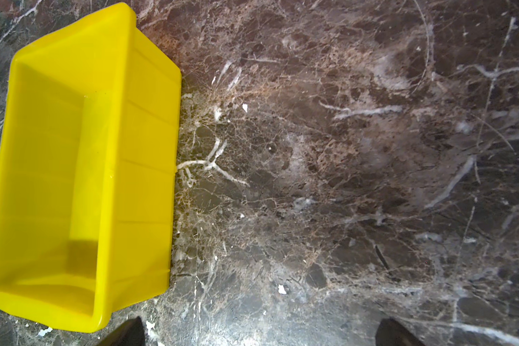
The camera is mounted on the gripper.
- end effector lateral offset to the yellow bin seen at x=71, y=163 (cm; positive means right): -22
- range to the yellow bin (cm): 28
